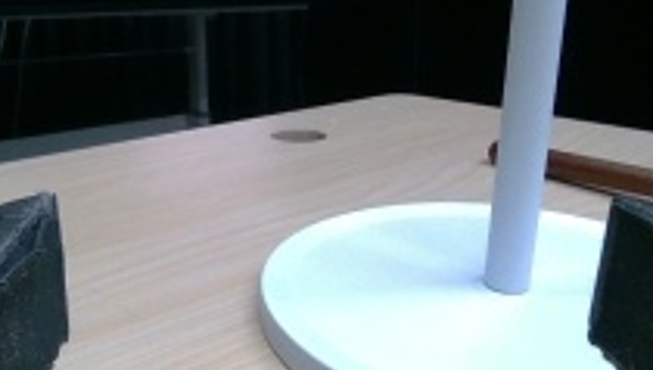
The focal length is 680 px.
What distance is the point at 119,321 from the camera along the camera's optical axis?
0.266 meters

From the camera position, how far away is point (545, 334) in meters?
0.254

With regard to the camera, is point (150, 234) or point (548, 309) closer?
point (548, 309)

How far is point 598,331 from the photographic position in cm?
10.8

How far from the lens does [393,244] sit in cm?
33.0

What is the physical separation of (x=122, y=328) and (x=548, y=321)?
0.165m

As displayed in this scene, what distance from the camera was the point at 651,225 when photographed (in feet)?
0.307

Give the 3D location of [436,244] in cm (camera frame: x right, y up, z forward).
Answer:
(5.2, -2.9, 33.1)

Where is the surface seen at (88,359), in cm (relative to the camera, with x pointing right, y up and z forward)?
(-8.7, -6.4, 23.9)

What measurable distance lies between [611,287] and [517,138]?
17.4cm

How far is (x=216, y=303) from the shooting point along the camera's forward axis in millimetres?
286

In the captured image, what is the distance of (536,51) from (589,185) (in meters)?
0.230

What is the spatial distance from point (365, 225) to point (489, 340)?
116mm

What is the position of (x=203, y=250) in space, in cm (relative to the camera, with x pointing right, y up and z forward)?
(-6.3, -3.3, 33.7)

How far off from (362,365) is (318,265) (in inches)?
3.24

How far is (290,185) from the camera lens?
446 mm

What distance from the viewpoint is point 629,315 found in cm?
9.8

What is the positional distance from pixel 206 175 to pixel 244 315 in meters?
0.200

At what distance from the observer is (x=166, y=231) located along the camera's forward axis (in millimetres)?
359
